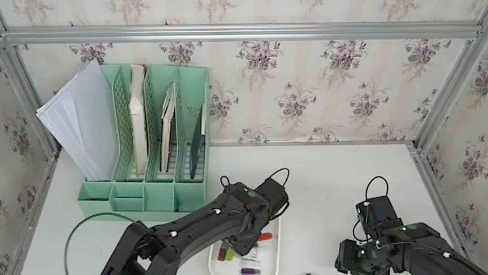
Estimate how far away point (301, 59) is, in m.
1.065
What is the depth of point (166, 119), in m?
1.000
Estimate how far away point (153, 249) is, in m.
0.571
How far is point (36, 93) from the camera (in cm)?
110.3
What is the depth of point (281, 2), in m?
0.948
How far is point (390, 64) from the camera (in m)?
1.077
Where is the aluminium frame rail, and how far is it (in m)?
(386, 30), 0.980 m
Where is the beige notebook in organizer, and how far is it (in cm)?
(171, 99), 104.1 cm
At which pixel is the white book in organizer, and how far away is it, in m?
(137, 106), 0.945 m
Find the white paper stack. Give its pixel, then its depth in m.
(82, 118), 0.965 m
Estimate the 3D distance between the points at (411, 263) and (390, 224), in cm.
11.3
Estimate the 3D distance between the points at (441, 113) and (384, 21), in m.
0.368
